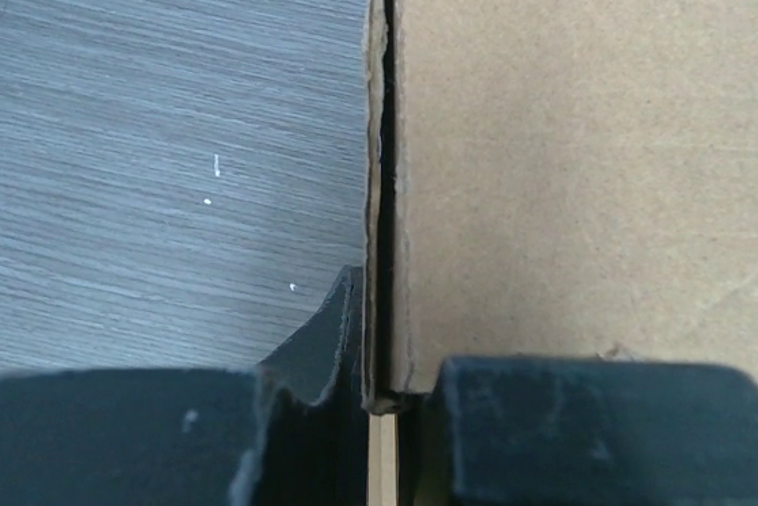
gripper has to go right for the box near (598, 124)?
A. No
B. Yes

B

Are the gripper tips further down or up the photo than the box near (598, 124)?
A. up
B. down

B

